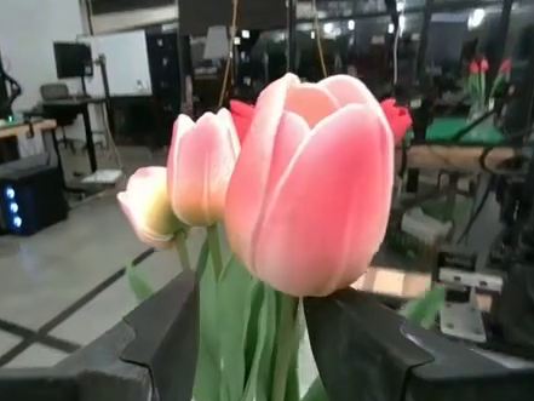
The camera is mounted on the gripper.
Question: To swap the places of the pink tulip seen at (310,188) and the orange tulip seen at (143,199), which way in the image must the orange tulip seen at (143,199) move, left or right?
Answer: right

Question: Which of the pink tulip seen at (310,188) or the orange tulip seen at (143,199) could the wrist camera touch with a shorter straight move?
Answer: the pink tulip

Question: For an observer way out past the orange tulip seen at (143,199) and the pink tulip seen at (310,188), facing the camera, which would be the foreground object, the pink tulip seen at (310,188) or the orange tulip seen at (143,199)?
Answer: the orange tulip

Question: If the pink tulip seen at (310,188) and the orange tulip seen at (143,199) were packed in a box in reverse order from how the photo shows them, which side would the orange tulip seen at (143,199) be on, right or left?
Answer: right

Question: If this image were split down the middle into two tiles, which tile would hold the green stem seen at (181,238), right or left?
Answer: left

